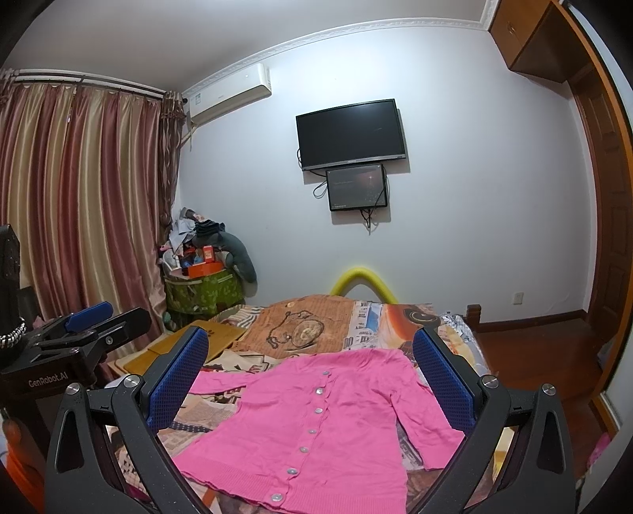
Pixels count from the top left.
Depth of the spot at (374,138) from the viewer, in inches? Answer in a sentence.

The distance between the lens and the spot at (374,138) is 56.5 inches.

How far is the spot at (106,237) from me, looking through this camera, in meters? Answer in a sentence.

The spot at (106,237) lies at roughly 1.366 meters from the camera.

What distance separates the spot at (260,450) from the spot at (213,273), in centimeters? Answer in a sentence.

The vector from the spot at (260,450) to the spot at (213,273) has a length of 161.5 centimeters.

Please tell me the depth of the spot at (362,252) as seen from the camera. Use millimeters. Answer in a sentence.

From the lens, the spot at (362,252) is about 1693 millimeters away.

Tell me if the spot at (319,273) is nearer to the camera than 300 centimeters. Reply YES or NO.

YES

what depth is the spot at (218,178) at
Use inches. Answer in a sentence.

The camera is separated from the spot at (218,178) by 78.4 inches.

